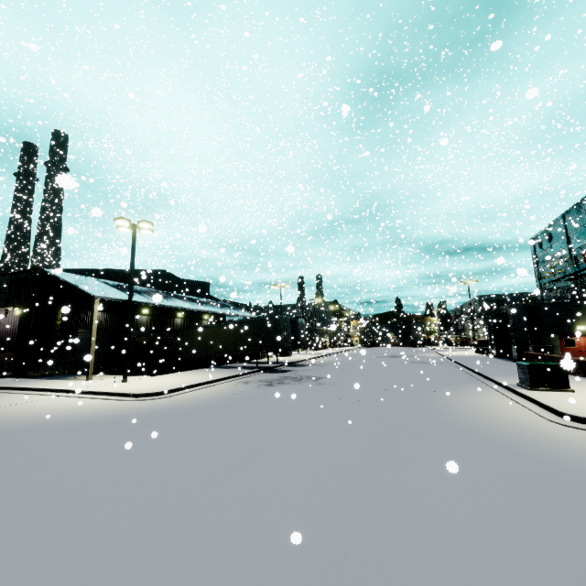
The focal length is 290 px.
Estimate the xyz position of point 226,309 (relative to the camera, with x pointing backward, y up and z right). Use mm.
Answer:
(-37188, -2034, -8425)

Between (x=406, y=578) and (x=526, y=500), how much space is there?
2874mm

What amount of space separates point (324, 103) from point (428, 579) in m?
11.2

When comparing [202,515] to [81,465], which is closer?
[202,515]

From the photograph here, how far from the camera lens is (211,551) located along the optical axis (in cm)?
365

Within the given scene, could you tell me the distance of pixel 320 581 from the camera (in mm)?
3152

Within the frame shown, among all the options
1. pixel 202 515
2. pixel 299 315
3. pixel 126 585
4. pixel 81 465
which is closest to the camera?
pixel 126 585

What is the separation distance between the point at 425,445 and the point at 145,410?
32.5 ft

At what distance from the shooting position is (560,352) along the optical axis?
23.6 metres

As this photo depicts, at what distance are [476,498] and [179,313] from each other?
34.3m

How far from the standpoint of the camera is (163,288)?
108 ft

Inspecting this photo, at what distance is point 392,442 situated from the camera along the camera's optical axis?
7305mm

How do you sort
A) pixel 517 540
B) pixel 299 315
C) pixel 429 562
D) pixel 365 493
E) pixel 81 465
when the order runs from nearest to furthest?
pixel 429 562 → pixel 517 540 → pixel 365 493 → pixel 81 465 → pixel 299 315

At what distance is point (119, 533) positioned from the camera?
13.2 ft

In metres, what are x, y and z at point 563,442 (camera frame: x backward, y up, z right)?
(-7.05, -3.60, 6.51)

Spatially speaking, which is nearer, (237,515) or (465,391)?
(237,515)

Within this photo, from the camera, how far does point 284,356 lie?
130 feet

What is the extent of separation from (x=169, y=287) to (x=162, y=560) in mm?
33051

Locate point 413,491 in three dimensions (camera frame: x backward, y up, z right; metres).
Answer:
(-4.97, -3.36, 2.04)

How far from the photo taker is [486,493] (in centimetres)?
484

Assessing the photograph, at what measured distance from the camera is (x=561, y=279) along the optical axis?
97.2 ft

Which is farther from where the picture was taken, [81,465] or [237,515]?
[81,465]

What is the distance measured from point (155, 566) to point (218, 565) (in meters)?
0.74
